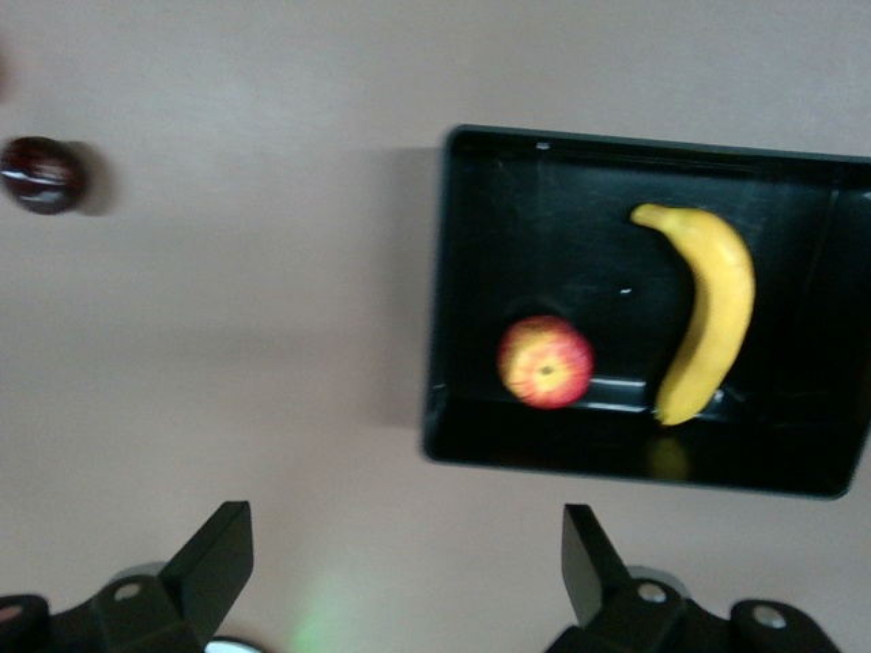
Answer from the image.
Q1. A person stands across from the camera looking straight at it. To that person, is the banana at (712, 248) on the right or left side of the apple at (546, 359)?
A1. Left

Q2. For someone facing the lens head-on, which arm, left or right, could reach the banana without crossing their body?
A2. Left

Q3. After applying np.flipud to the image, which would appear lower, the banana or the apple?
A3. The banana

Q4. If paint floods the photo upward from the bottom, does the banana stay clear of it longer than the apple?
A4. Yes

